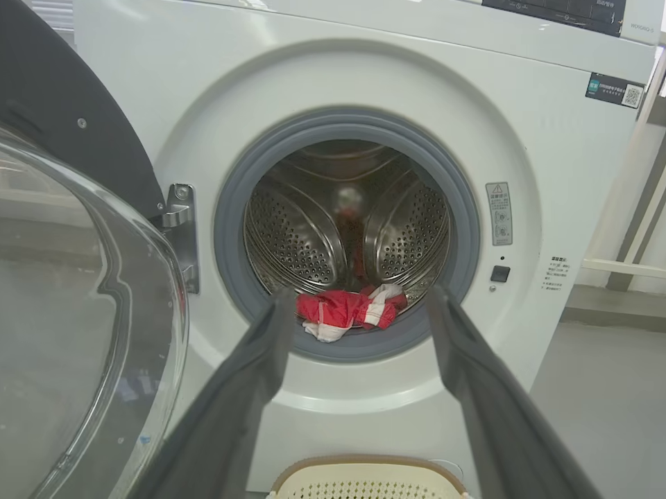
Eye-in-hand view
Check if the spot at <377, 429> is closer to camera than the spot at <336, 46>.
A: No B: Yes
A: No
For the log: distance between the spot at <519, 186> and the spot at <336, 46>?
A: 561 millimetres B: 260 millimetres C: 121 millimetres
B: 260 millimetres
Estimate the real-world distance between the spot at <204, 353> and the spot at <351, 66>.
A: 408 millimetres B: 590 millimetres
A: 408 millimetres
